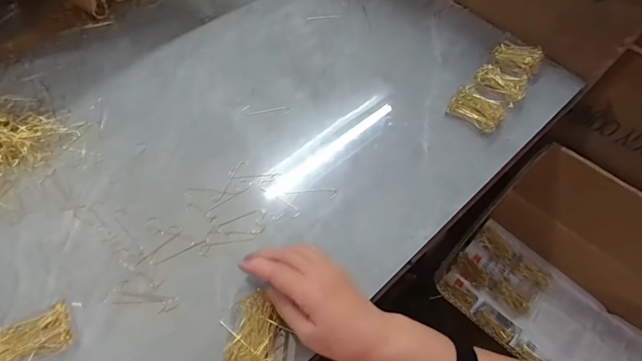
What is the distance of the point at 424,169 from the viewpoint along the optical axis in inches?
19.60

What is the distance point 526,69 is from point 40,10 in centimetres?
77.0

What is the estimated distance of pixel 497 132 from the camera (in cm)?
52.4

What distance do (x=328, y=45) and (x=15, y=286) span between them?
0.508m

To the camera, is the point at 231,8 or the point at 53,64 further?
the point at 231,8

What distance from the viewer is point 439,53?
0.603 m

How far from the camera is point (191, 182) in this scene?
1.534 feet

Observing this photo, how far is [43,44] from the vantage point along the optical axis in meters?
0.590

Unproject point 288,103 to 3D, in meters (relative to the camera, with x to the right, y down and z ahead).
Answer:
(-0.046, -0.109, 0.542)

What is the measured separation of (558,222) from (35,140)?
0.830m

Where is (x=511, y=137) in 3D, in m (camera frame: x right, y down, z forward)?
(0.259, -0.059, 0.524)

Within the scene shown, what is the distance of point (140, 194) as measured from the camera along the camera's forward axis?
460 millimetres

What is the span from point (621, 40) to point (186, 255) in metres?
0.633

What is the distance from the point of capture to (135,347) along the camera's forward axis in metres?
0.372

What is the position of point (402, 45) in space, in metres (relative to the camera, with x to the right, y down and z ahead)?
(0.131, -0.218, 0.619)

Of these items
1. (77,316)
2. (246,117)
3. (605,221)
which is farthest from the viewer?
(605,221)

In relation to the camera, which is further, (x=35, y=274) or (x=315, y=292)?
(x=35, y=274)

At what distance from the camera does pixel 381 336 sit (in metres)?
0.339

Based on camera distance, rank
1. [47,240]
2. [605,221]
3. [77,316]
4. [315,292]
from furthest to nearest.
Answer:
1. [605,221]
2. [47,240]
3. [77,316]
4. [315,292]

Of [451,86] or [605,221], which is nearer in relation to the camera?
[451,86]

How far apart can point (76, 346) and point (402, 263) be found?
0.336 metres

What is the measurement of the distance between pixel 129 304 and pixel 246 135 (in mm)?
239

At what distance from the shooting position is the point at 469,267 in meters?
0.784
